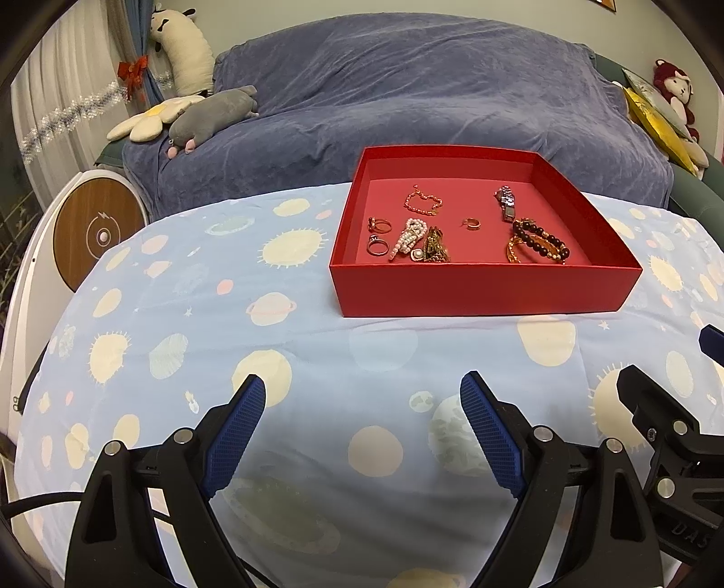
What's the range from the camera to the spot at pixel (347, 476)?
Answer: roughly 0.129 m
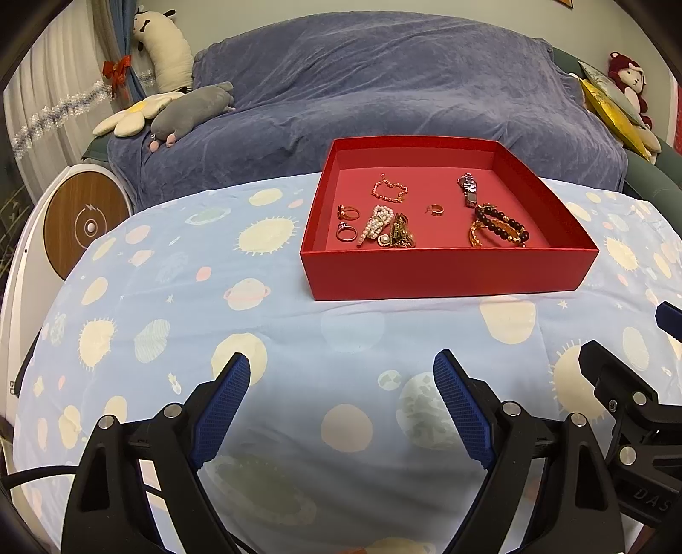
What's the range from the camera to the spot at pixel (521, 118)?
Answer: roughly 0.621 m
